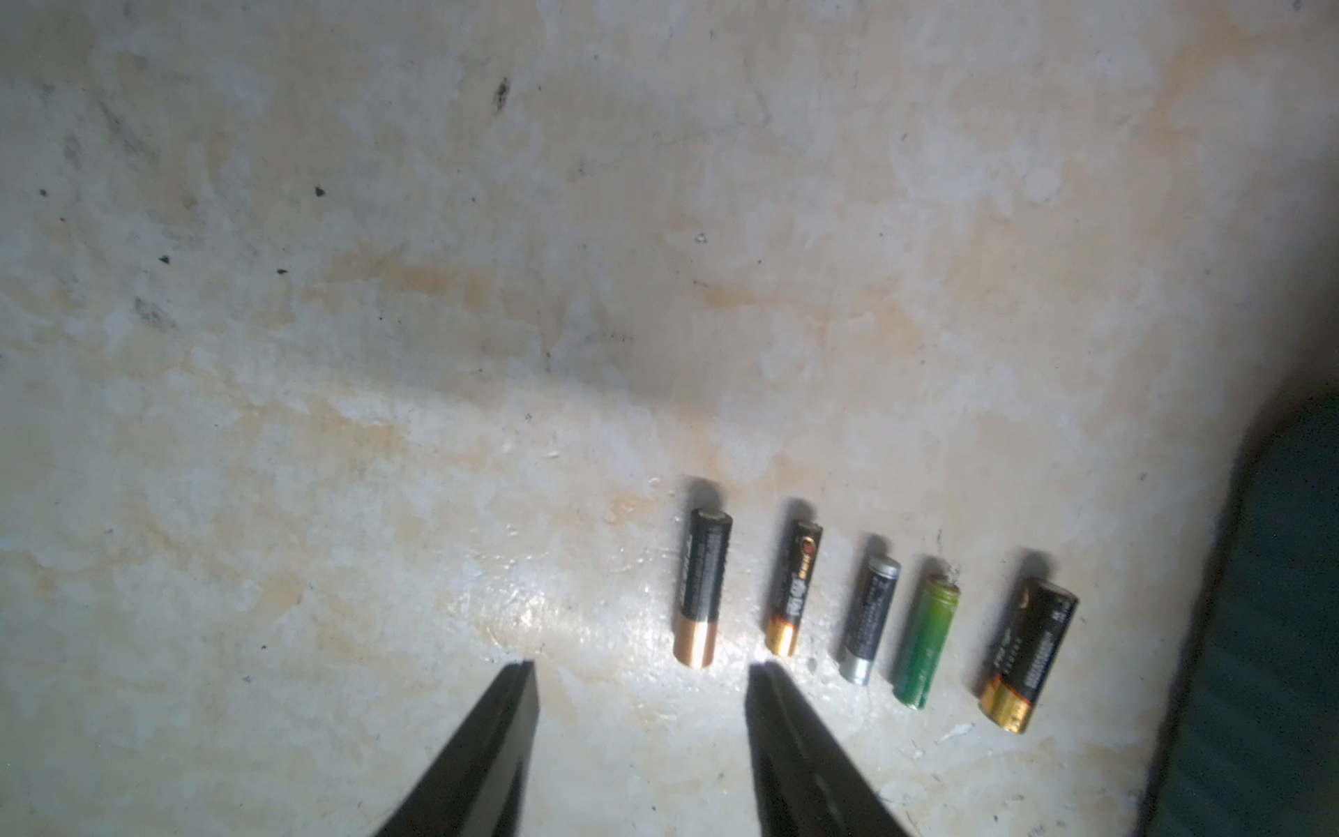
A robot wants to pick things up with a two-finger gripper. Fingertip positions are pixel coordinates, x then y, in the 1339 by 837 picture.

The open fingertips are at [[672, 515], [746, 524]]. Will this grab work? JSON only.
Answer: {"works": true}

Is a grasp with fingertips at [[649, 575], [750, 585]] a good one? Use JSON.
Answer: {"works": true}

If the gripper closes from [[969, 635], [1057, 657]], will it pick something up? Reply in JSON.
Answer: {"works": true}

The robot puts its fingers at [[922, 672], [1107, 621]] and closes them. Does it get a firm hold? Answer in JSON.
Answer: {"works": false, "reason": "blocked"}

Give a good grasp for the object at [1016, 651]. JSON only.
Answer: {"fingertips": [[994, 735], [1036, 552]]}

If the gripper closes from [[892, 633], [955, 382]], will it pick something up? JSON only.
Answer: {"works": false, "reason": "slips"}

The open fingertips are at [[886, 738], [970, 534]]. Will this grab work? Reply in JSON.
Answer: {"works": true}

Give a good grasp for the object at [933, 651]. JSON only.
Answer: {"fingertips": [[892, 750], [952, 515]]}

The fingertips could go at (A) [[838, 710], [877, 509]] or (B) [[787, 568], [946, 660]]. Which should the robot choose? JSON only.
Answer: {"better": "A", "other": "blocked"}

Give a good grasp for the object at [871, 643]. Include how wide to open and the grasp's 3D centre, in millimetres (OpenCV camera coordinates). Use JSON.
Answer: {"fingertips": [[851, 702], [878, 520]], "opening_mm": 65, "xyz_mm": [74, 64, 164]}

